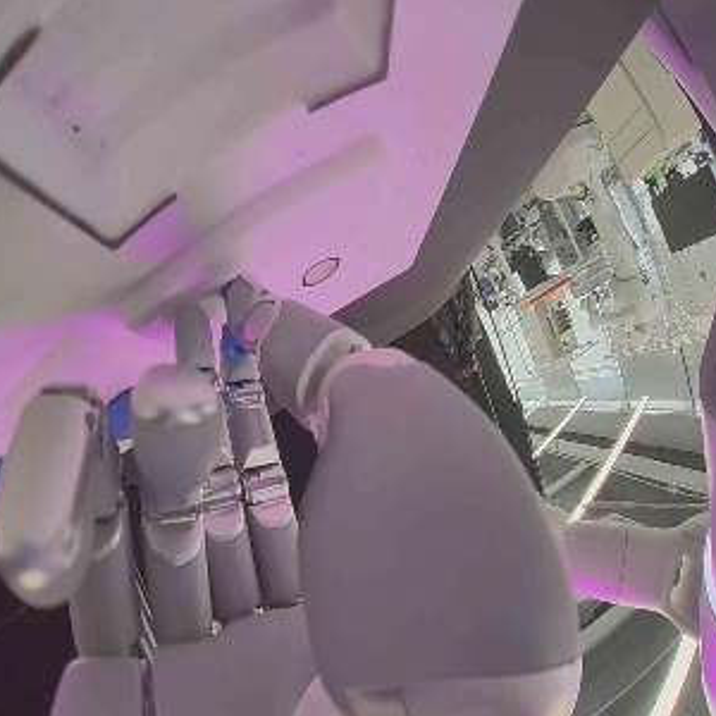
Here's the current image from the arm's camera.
distance between the spot at column 158, row 323 and the spot at column 175, row 273 (centimeters) = 2.8
the spot at column 175, row 273 camera distance (centimeters) = 10.3
viewer distance to the spot at column 387, row 285 (centimeters) = 28.8
